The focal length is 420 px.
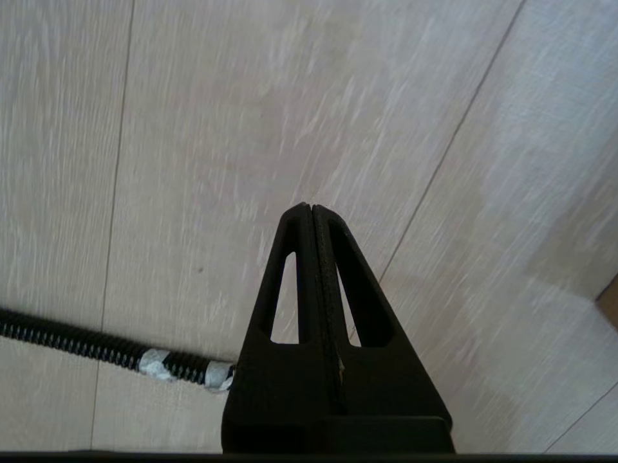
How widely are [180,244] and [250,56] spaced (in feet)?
0.405

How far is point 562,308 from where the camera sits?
0.927 ft

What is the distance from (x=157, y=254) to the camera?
0.270 metres

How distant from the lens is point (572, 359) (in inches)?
11.87

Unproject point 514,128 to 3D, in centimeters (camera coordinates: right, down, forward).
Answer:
(10.7, -5.4, 22.8)

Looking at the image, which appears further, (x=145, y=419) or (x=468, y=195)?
(x=145, y=419)

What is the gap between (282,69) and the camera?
0.215 metres

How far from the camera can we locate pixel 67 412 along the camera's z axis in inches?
13.58

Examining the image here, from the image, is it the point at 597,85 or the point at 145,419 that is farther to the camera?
the point at 145,419

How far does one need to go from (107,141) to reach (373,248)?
0.172 metres

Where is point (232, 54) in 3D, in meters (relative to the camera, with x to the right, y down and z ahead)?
(-0.040, -0.091, 0.212)

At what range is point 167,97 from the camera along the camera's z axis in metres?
0.222

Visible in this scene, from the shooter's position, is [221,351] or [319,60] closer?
[319,60]

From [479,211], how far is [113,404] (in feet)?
1.051

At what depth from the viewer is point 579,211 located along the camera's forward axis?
25.0cm

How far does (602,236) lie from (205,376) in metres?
0.270

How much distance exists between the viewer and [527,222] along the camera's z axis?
253mm
